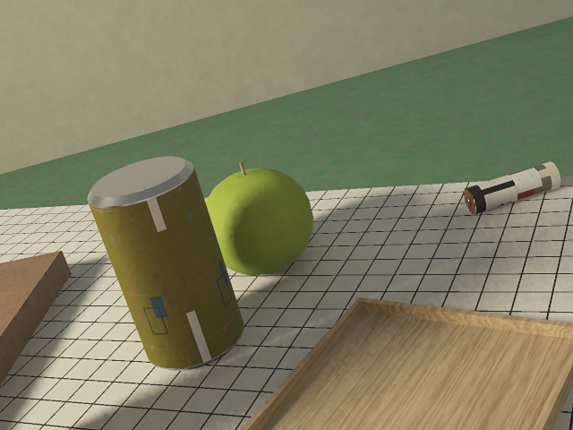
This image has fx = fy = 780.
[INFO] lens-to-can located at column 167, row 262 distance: 45.7 centimeters
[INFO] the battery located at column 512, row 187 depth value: 57.6 centimeters
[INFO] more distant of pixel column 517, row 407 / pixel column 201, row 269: pixel column 201, row 269
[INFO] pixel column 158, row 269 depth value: 45.8 centimeters
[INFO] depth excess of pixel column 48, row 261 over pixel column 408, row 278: 12.2 centimeters
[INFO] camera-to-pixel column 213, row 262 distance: 47.8 centimeters
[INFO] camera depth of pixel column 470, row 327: 45.1 centimeters
